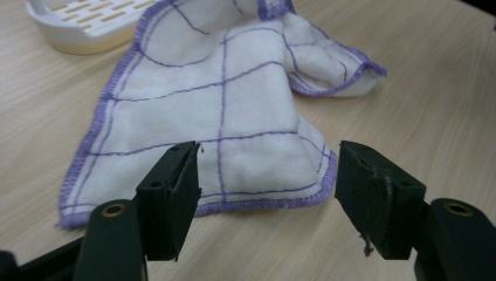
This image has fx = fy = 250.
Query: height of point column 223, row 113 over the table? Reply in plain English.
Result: Its height is 0.024 metres.
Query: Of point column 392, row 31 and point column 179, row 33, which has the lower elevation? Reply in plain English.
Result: Point column 392, row 31 is lower.
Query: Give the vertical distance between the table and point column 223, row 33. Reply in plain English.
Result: Its height is 0.032 metres.
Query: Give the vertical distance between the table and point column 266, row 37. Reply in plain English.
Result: It's 0.046 metres up.
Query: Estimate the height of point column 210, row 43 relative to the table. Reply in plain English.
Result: Its height is 0.025 metres.
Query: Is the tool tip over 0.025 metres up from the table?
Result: yes
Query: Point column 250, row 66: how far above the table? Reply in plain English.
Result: Its height is 0.039 metres.
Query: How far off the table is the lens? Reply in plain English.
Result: It's 0.152 metres up.
